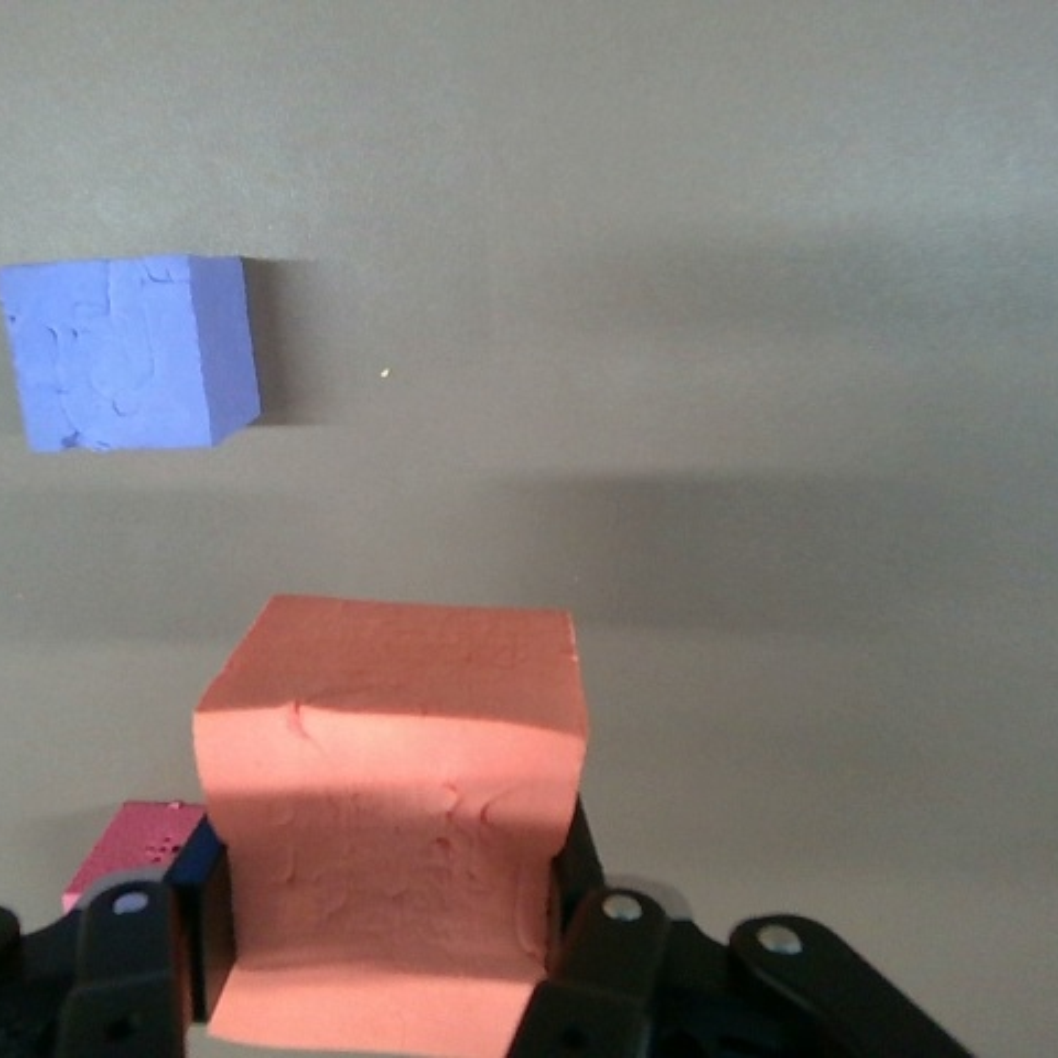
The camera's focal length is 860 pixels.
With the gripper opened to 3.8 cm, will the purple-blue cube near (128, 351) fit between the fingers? No.
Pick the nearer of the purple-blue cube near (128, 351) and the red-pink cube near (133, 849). The purple-blue cube.
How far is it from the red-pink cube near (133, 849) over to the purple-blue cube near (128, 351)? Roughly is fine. 22 cm.
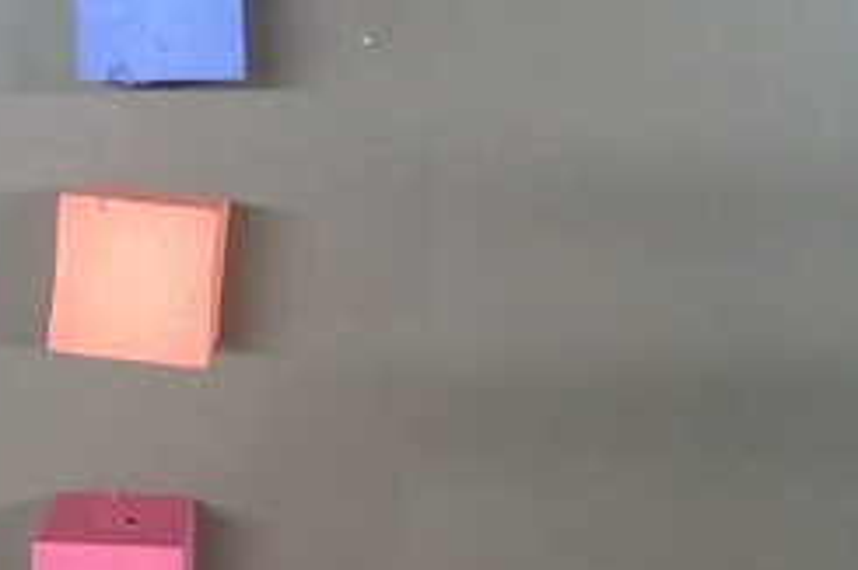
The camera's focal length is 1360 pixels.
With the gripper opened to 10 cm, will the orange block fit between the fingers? Yes.
